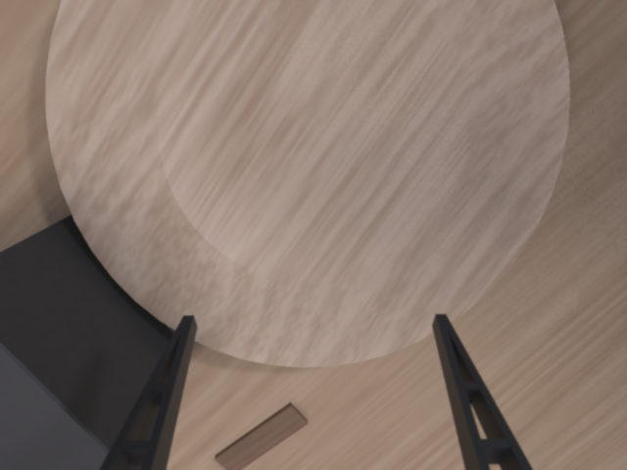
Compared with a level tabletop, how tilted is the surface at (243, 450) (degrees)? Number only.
0
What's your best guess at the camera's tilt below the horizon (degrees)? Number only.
73
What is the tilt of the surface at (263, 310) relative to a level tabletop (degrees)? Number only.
22
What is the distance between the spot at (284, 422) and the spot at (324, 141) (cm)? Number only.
17.7
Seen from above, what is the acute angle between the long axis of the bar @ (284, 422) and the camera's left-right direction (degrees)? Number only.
37
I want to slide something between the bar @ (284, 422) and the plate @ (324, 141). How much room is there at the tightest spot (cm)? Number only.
4.5
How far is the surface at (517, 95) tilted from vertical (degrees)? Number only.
67
